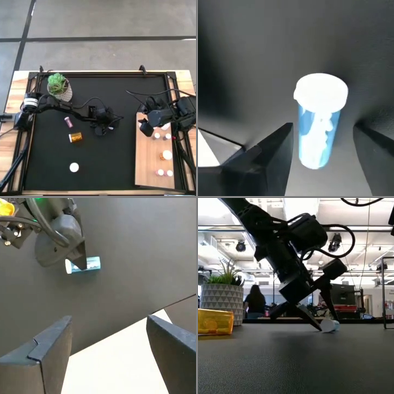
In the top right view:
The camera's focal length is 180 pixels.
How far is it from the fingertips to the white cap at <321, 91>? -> roughly 1.2 inches
